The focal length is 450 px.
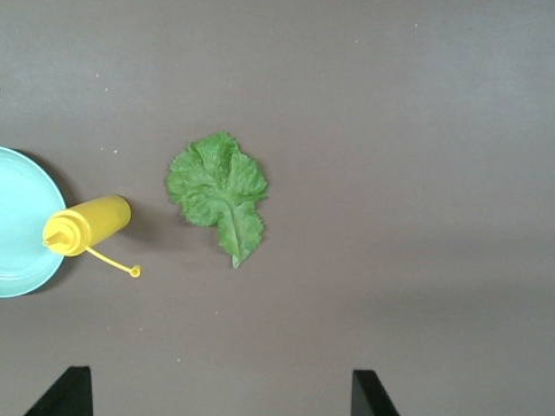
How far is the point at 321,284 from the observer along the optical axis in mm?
589

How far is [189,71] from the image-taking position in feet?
1.783

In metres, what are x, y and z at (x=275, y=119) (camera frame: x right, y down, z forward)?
(-0.003, -0.109, 0.555)

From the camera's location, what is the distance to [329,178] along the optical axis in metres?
0.568

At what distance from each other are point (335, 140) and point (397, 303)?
0.231m

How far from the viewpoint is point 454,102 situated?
55.7 centimetres

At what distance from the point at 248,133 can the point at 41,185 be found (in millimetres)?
272

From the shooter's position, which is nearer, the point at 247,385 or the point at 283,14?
the point at 283,14

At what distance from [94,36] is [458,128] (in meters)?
0.462

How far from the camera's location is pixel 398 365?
0.608 metres

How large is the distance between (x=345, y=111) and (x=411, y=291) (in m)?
0.250

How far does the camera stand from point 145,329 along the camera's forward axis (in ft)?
1.949

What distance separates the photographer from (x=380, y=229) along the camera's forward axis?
1.900 feet

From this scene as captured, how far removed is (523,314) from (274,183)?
0.375m

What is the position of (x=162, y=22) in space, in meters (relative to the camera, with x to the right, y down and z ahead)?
(-0.140, -0.225, 0.534)

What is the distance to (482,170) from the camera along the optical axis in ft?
1.870

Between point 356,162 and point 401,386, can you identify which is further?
point 401,386

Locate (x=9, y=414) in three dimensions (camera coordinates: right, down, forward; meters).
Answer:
(-0.386, 0.298, 0.609)

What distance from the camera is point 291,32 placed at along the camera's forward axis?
0.540 meters

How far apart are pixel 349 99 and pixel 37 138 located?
1.301ft
